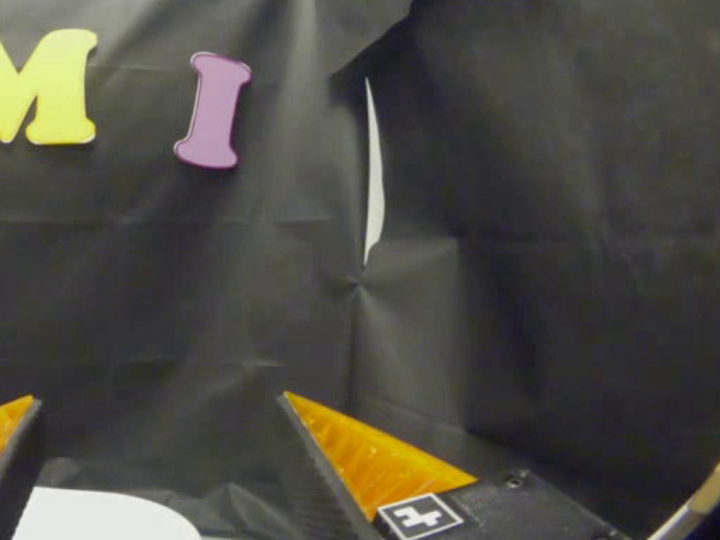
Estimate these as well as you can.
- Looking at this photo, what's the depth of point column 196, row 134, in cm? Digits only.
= 95.0
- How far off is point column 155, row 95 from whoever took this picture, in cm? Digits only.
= 89.7
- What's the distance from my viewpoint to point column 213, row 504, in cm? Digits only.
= 113.9
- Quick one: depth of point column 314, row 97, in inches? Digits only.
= 39.1
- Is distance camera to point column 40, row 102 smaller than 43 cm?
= No
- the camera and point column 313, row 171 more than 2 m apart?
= No
